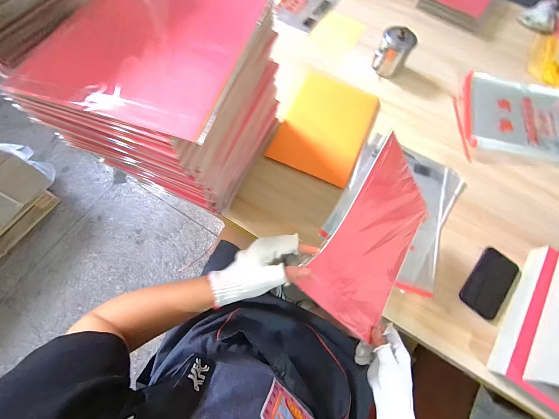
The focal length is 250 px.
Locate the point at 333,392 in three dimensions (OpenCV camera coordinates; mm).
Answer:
(107, 357, 488)

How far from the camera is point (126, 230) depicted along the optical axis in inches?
52.49

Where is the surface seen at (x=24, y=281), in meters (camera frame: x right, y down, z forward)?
(-1.227, 0.347, 1.200)

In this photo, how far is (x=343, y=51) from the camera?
0.780 m

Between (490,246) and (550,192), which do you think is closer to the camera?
(490,246)

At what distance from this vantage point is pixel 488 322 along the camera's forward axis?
0.517 metres

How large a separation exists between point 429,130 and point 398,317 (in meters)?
0.489

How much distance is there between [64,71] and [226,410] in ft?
1.444

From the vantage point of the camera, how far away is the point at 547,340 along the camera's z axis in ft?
1.468

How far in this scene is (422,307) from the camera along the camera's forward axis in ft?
1.701

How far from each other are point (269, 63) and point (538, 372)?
0.731m

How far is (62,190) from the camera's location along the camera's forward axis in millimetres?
1354

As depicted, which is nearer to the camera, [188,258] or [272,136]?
[272,136]

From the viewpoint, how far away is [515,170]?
0.661 meters

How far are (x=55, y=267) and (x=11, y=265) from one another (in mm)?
191

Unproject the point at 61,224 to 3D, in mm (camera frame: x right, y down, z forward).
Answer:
(-1146, 79, 1314)

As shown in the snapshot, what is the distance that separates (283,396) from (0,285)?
5.188 ft

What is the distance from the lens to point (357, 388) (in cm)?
50.5

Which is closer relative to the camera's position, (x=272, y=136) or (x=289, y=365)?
(x=289, y=365)

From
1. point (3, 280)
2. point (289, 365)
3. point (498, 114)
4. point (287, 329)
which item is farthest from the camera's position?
point (3, 280)

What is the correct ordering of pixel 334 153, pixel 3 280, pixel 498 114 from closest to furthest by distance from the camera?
pixel 334 153 → pixel 498 114 → pixel 3 280

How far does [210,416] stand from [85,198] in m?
1.534

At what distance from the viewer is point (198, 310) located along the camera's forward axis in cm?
34.8
